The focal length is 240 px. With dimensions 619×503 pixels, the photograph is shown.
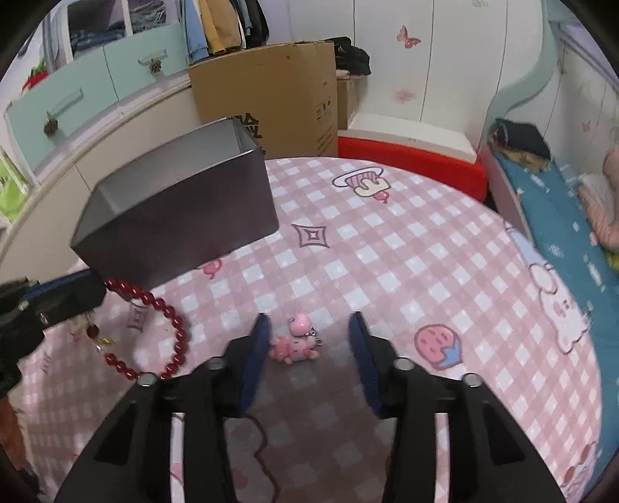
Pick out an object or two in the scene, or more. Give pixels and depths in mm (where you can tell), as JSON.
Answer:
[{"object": "pink charm", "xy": [295, 344], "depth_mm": 119}, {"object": "red bench", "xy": [409, 154], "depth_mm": 947}, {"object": "pink checked cloth", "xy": [387, 252], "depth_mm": 158}, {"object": "cardboard box", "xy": [270, 96], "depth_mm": 600}, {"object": "tin", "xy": [174, 228], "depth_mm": 131}, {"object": "bracelet", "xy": [170, 321]}]

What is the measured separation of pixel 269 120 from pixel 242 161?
2.243ft

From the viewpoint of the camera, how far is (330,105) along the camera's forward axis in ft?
2.48

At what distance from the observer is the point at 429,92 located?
94.0 cm

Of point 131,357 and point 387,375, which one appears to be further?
point 131,357

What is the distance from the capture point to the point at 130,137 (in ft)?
1.66

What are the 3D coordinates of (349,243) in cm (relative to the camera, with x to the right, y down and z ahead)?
(2.7, -1.1, 16.5)

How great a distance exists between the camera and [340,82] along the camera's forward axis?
0.82 m

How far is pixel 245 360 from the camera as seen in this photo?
0.264 ft

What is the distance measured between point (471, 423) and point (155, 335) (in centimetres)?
17.3

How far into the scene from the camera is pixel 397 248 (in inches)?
6.26

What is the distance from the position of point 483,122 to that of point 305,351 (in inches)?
59.17

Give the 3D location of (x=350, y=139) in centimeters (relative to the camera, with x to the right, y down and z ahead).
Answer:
(18.6, -55.9, 100.7)

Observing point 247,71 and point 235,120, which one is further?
point 247,71

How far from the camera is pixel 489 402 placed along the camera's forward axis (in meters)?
0.05

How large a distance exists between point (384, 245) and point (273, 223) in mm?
81

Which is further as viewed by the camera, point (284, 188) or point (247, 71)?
point (247, 71)

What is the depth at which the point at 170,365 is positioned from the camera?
11.4 cm
